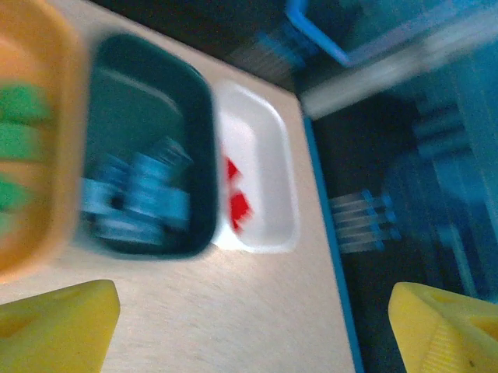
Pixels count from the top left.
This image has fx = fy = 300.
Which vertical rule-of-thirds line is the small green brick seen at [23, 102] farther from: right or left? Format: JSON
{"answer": "right"}

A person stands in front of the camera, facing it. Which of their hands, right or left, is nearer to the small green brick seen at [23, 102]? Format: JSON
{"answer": "right"}

